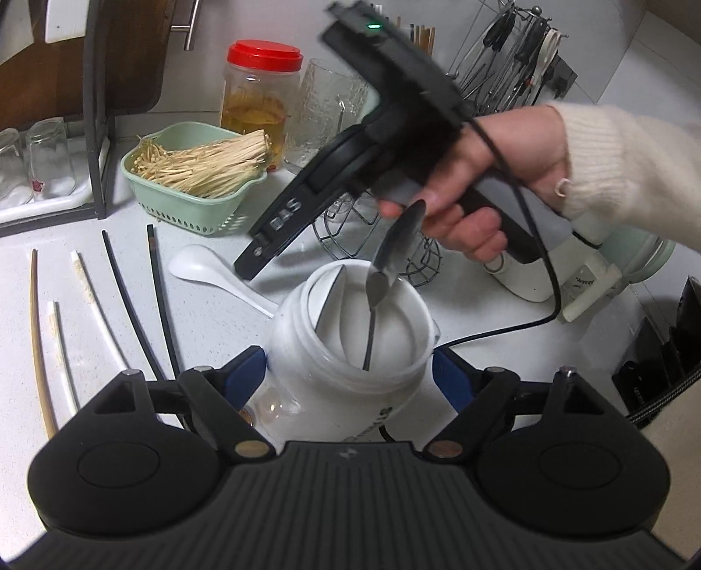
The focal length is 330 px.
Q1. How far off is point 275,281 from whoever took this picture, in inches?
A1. Somewhere near 12.7in.

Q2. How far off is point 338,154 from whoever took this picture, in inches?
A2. Somewhere near 7.1in.

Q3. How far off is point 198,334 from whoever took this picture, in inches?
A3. Somewhere near 10.1in.

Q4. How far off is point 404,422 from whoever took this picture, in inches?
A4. Somewhere near 10.6in.

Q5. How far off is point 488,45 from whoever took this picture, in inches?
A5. Somewhere near 17.4in.

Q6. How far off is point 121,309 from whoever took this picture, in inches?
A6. Somewhere near 9.4in.

